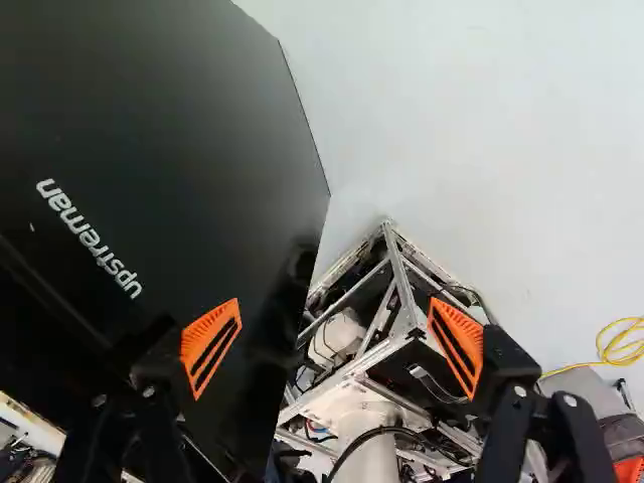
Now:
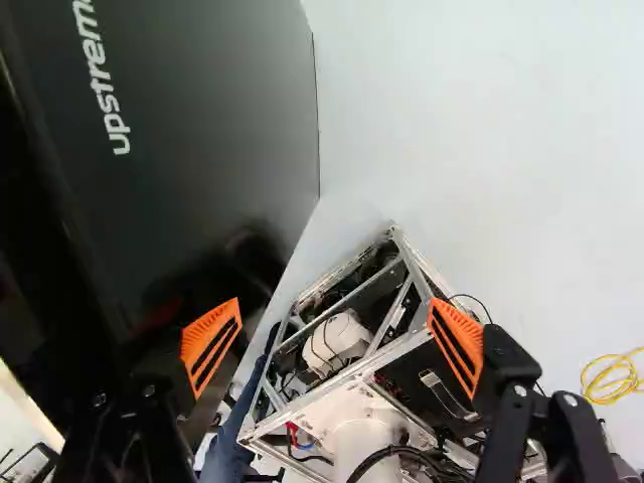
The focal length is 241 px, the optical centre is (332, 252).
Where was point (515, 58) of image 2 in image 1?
[494, 31]
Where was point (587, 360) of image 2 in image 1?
[601, 326]
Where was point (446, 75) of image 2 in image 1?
[422, 61]
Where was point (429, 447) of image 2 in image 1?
[424, 428]
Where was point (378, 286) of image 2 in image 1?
[371, 285]
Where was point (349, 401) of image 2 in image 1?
[345, 397]
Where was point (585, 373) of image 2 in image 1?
[600, 337]
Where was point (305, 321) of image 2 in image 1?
[314, 316]
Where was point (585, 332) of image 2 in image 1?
[596, 299]
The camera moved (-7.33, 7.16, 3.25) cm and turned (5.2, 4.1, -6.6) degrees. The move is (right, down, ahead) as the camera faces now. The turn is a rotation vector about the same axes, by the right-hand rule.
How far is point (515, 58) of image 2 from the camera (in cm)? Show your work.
In image 1: (494, 31)
Lens distortion: too large to triangulate
Estimated depth ≈ 64.8 cm
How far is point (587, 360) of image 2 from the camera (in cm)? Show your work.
In image 1: (601, 326)
Lens distortion: too large to triangulate
Estimated depth ≈ 108.2 cm
